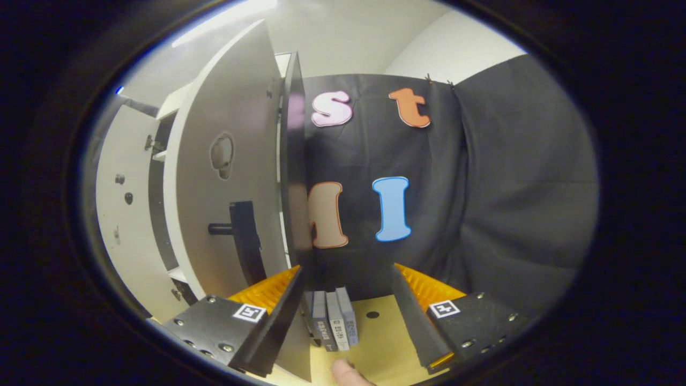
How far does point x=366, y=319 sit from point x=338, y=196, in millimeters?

626

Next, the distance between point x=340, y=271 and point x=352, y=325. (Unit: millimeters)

366

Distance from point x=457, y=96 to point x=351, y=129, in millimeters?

717

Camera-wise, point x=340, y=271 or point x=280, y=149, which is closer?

point x=280, y=149

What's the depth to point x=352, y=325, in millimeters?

352

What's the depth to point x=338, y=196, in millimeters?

703

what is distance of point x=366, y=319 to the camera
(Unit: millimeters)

553

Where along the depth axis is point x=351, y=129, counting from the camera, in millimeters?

704

